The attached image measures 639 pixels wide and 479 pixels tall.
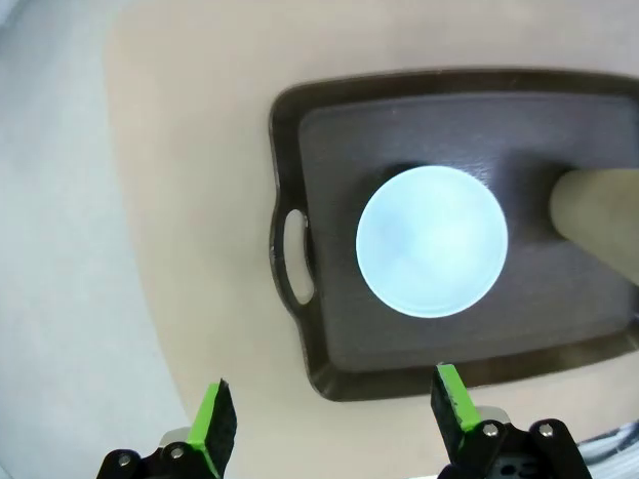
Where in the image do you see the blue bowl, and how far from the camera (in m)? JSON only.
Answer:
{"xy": [432, 243], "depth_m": 0.297}

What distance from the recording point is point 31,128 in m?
0.347

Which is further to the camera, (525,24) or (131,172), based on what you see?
(131,172)

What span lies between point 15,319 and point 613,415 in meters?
0.862

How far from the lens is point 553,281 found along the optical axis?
0.311 meters

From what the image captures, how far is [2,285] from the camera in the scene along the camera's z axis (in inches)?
16.13

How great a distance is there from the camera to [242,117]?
1.037 ft

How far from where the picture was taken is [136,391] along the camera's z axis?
0.405 metres

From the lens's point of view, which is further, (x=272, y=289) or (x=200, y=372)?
(x=200, y=372)

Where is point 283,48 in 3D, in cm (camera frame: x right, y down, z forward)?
(-3.1, -16.8, 29.9)

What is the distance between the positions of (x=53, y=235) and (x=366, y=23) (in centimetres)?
41.6

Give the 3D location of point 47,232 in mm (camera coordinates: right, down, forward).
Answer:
(-335, -11, 373)

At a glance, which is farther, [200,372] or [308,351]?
[200,372]

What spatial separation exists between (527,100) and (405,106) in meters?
0.114

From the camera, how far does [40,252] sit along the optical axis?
382mm

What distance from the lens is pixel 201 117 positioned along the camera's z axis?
0.321 metres

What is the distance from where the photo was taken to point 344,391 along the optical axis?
1.120ft

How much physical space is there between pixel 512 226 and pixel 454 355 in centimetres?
13.7
